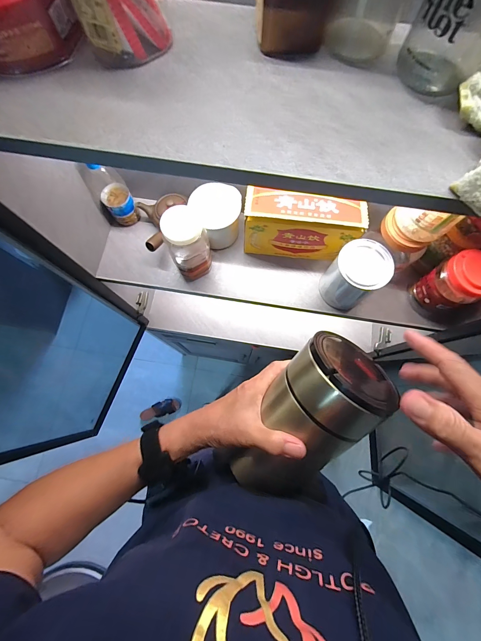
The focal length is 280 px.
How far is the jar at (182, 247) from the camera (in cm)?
56.7
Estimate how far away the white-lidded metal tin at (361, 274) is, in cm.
56.4
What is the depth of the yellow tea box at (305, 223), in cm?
59.2
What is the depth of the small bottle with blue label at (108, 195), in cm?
60.5
